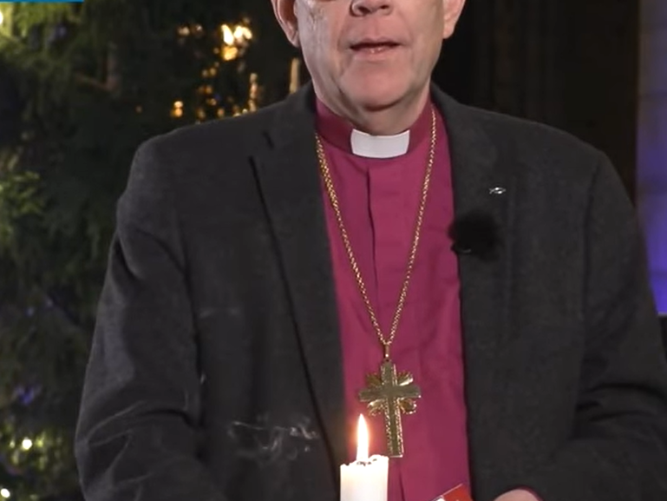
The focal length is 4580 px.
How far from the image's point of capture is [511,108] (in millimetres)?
28804

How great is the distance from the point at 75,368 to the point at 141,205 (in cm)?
1214

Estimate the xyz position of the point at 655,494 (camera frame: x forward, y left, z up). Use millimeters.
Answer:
(4428, -311, -236)

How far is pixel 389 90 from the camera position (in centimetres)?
440

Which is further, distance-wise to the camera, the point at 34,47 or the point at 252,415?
the point at 34,47

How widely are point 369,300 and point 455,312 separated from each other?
88 mm

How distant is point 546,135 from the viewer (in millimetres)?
4693

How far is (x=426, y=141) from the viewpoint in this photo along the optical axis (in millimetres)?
4644

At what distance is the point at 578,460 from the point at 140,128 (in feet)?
39.9

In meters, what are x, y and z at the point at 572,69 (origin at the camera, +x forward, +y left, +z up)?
(29.42, -1.54, 1.16)

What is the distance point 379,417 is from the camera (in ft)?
14.0

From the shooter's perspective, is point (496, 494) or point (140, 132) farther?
point (140, 132)

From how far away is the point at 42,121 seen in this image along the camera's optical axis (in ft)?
55.9

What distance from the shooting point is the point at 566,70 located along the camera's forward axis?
96.4ft

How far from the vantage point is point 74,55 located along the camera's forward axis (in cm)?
1679

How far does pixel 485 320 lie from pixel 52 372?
475 inches

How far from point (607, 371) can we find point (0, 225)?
466 inches

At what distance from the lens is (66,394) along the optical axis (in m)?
16.5

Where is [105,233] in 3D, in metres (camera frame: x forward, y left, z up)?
(16.33, 0.81, 0.06)

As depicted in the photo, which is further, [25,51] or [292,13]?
[25,51]

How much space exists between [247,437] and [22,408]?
12638mm
